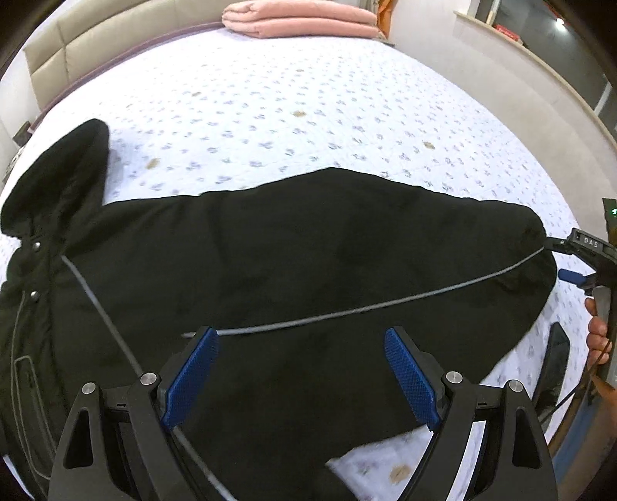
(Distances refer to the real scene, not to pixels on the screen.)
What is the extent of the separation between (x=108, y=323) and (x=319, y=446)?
20.9cm

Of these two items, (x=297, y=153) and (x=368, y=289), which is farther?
(x=297, y=153)

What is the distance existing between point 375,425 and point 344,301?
10.6 cm

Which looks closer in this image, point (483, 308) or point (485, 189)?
point (483, 308)

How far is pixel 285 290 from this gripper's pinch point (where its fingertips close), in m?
0.06

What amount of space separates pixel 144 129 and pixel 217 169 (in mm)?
231

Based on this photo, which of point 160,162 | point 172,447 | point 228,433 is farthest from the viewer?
point 160,162

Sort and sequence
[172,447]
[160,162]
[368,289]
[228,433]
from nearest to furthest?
[172,447]
[228,433]
[368,289]
[160,162]

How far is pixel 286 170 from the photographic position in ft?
0.95

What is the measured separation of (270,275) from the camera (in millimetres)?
195

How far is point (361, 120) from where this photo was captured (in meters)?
0.36

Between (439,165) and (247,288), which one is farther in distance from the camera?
(439,165)

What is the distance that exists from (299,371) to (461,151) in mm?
490

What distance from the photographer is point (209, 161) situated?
291 mm

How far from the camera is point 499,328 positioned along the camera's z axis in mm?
188

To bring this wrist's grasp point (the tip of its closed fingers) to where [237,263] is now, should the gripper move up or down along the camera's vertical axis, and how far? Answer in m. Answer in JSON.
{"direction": "up", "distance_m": 0.033}

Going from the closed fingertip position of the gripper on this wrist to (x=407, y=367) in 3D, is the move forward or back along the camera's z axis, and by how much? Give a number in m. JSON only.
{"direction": "back", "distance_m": 0.046}

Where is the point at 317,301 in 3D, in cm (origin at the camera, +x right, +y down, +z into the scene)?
(1.1, 3.2, 18.8)

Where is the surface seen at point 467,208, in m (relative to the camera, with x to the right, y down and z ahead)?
(0.214, -0.070, 0.255)

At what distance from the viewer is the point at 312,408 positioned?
15.1 centimetres

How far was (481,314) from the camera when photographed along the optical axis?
19.6 cm

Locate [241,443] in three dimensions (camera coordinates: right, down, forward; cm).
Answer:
(-4.6, 13.5, 13.6)

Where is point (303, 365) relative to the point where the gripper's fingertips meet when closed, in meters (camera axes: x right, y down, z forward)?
(0.000, 0.041, 0.032)

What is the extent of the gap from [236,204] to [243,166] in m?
0.10

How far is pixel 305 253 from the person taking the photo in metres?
0.21

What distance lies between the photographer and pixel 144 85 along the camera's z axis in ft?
1.39

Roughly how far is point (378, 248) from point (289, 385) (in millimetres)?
143
